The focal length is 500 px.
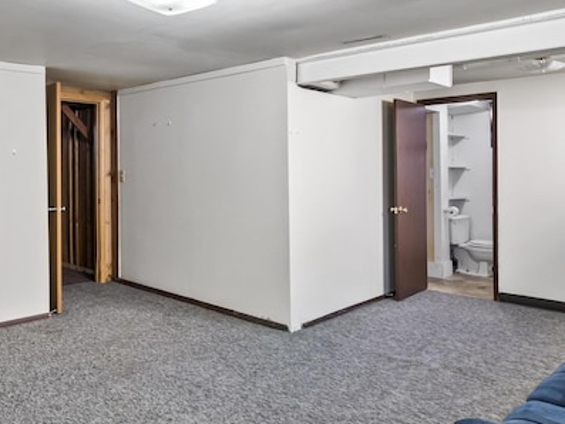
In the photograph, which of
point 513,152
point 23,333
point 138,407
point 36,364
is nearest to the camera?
point 138,407

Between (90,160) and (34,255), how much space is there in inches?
88.1

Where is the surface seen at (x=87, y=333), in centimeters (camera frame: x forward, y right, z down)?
(413, -164, 102)

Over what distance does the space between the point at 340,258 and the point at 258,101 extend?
1.67 m

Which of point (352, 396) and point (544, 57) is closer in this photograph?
point (352, 396)

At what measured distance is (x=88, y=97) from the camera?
565 centimetres

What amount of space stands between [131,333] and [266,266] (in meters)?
1.27

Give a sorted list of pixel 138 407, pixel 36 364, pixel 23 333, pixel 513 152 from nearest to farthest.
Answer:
pixel 138 407
pixel 36 364
pixel 23 333
pixel 513 152

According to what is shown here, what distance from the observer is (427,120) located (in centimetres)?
660

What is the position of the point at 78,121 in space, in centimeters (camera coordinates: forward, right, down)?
(602, -256, -113)

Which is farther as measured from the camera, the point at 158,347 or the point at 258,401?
the point at 158,347

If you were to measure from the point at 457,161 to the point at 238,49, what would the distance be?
4.67 m

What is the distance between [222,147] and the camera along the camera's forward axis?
15.4 feet

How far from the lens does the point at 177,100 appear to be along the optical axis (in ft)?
16.6

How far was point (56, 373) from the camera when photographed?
330 centimetres

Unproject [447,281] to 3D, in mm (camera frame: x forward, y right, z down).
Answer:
(6480, 2017, 839)

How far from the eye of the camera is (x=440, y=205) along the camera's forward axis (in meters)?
6.60

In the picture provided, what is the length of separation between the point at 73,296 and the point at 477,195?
5.52m

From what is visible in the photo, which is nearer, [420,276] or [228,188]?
[228,188]

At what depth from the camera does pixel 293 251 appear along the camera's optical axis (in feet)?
14.1

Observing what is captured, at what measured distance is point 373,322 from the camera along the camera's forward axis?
15.2ft

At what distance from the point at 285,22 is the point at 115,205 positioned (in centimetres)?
362

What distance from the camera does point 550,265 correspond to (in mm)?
5172
